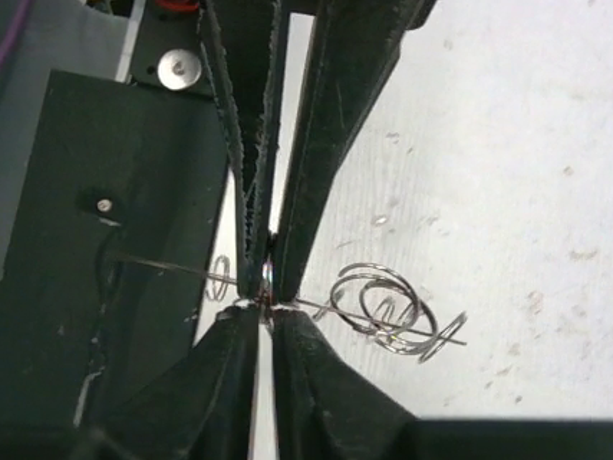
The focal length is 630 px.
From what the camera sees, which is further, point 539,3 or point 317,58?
point 539,3

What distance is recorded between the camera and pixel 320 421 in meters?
0.078

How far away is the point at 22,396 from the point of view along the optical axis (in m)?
0.387

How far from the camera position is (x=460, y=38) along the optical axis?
46.7 cm

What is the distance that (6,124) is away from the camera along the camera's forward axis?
16.43 inches

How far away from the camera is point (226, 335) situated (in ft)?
0.393

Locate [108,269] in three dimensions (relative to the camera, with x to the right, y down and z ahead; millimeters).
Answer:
(-131, 26, 406)

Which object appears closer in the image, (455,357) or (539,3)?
(455,357)

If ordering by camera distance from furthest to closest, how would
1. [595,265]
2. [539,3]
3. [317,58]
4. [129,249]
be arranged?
[539,3] > [595,265] > [129,249] > [317,58]

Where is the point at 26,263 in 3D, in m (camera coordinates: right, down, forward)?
(-0.185, 0.022, 0.401)

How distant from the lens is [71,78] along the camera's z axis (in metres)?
0.425

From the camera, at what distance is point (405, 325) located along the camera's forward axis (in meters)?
0.426

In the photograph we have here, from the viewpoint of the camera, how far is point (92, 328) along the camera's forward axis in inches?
15.71

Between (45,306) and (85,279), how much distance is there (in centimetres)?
3.1

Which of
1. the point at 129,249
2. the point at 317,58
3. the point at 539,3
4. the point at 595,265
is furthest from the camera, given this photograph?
the point at 539,3

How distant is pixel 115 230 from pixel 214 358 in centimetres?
32.5

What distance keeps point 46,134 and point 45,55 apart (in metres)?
0.058

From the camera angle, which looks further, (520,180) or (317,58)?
(520,180)

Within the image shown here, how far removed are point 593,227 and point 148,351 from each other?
323mm

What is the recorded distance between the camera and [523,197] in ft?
1.482

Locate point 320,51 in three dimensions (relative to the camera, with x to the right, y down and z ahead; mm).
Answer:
(2, -33, 116)

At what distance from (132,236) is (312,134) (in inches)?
12.31

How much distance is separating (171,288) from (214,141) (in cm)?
10.5
